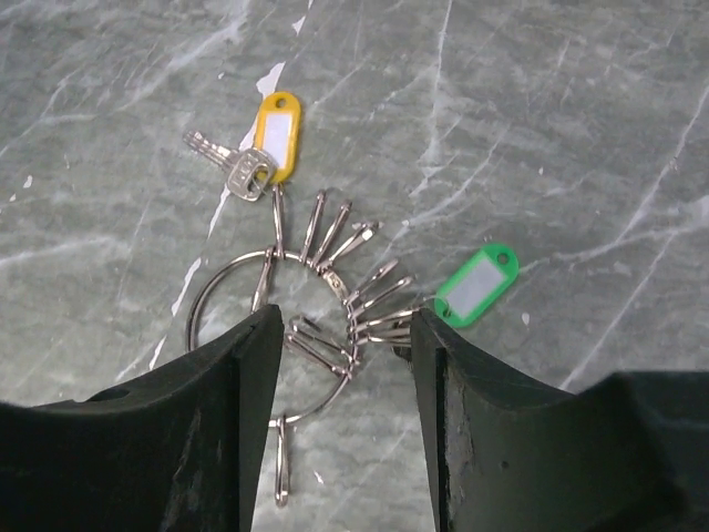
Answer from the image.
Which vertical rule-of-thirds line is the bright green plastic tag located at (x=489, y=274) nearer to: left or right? right
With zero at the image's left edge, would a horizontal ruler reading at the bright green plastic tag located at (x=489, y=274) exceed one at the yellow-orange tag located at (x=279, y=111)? yes
